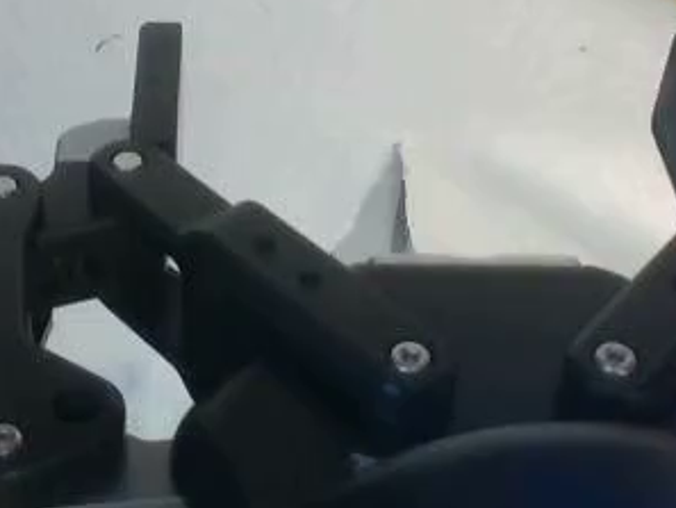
The distance between the lens and the surface at (135, 392) is 85 centimeters.
The surface at (581, 112) has a depth from the camera of 69 centimeters.
The camera is separated from the surface at (665, 210) by 74 centimeters.
The surface at (665, 210) lies at a distance from the surface at (312, 55) of about 21 centimeters.
The distance from the camera to the surface at (404, 133) comes out to 70 centimeters.
